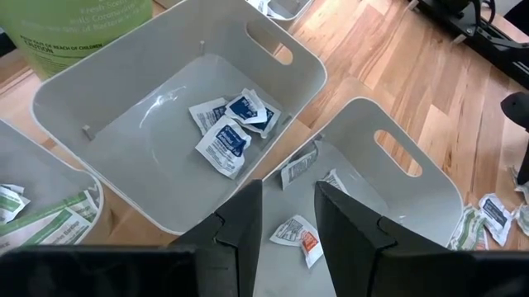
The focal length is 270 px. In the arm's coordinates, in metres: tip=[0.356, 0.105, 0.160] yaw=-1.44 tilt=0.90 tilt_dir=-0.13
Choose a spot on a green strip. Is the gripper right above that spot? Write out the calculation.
Green strip: pixel (52, 227)
Where the gripper would land: (225, 251)
Error right in the picture ≈ -0.131 m
Error up in the picture ≈ 0.008 m
Picture right, in the arm's axes = (cos(yaw), sin(yaw)) = (cos(-1.44), sin(-1.44)) = (0.130, -0.991)
Picture up, in the arm's axes = (-sin(yaw), cos(yaw)) = (0.991, 0.130)
Move = error right × picture right + error up × picture up = -0.131 × (0.130, -0.991) + 0.008 × (0.991, 0.130) = (-0.009, 0.131) m
New position = tip + move = (0.356, 0.105) + (-0.009, 0.131) = (0.347, 0.236) m
Distance to move = √((-0.009)² + 0.131²) = 0.131 m
Lined up (within 0.02 m)? 0.131 ≥ 0.02, so no
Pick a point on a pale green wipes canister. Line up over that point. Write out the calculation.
Pale green wipes canister: pixel (59, 29)
Where the gripper would land: (225, 251)
Error right in the picture ≈ -0.133 m
Error up in the picture ≈ 0.112 m
Picture right, in the arm's axes = (cos(yaw), sin(yaw)) = (cos(-1.44), sin(-1.44)) = (0.130, -0.991)
Picture up, in the arm's axes = (-sin(yaw), cos(yaw)) = (0.991, 0.130)
Move = error right × picture right + error up × picture up = -0.133 × (0.130, -0.991) + 0.112 × (0.991, 0.130) = (0.094, 0.146) m
New position = tip + move = (0.356, 0.105) + (0.094, 0.146) = (0.450, 0.251) m
Distance to move = √(0.094² + 0.146²) = 0.174 m
Lined up to begin with (within 0.02 m)? 0.174 ≥ 0.02, so no
